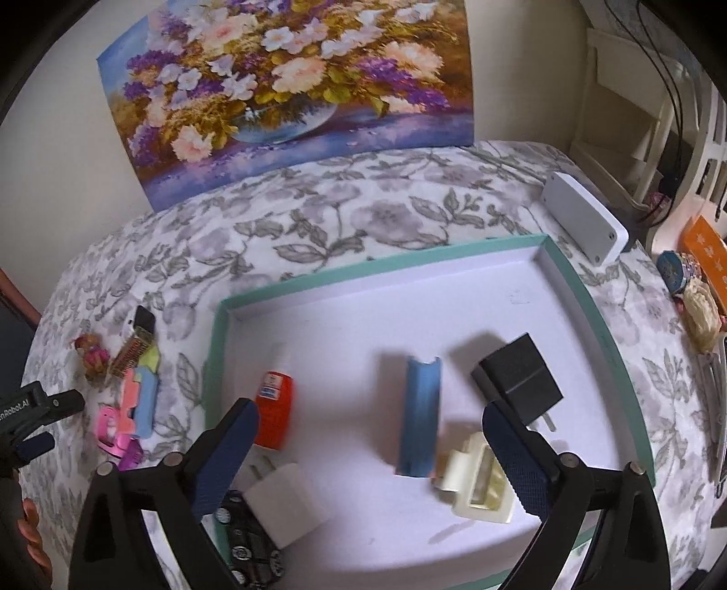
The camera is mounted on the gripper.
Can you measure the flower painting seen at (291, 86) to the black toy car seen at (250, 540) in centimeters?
roughly 48.5 cm

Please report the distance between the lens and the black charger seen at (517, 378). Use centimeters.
roughly 14.8 cm

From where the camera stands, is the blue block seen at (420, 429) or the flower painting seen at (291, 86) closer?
the blue block

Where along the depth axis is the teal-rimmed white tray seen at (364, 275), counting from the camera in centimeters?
roughly 21.6 cm

